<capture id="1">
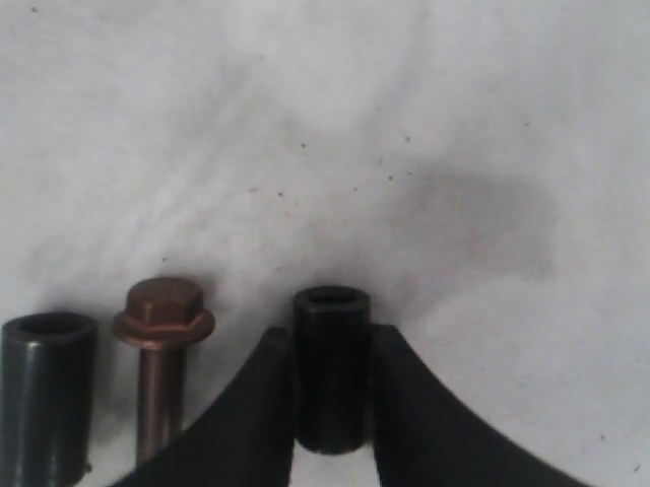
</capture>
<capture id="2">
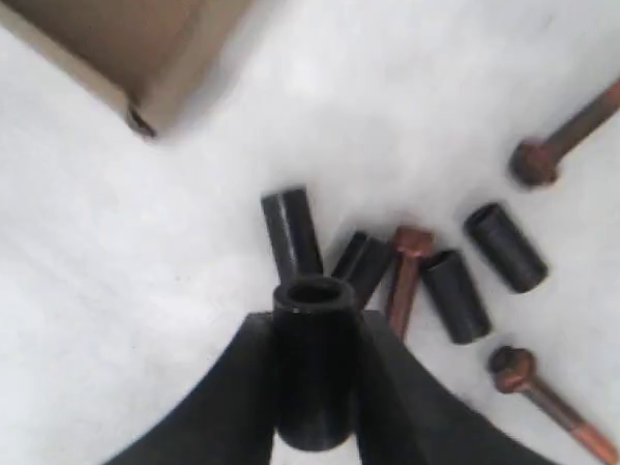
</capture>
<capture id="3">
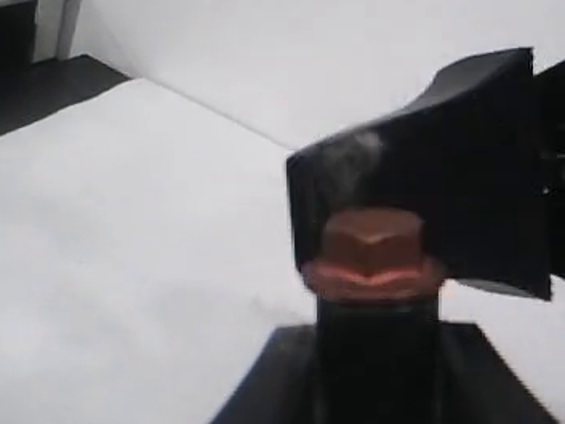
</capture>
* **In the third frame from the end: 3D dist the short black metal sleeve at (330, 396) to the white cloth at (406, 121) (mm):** 74
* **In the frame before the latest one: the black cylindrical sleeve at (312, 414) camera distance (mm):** 107
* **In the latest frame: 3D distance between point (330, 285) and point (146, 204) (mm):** 516
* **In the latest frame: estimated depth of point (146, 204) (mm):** 609
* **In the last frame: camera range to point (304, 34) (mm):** 632
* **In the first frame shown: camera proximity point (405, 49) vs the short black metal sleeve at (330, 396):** short black metal sleeve at (330, 396)
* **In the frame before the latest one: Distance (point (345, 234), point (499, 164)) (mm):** 96
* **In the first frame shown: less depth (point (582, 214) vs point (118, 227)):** point (118, 227)
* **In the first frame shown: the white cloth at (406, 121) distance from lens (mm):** 136
